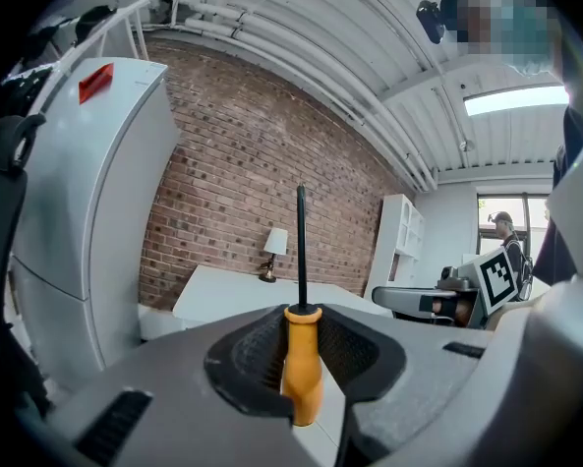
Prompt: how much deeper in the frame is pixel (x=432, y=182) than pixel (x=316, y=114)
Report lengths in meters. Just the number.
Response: 0.55

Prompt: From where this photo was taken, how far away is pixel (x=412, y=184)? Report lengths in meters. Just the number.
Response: 2.26

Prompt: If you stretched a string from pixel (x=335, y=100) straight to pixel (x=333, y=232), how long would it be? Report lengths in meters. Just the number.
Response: 1.39

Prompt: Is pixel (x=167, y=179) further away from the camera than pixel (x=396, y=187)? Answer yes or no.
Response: no

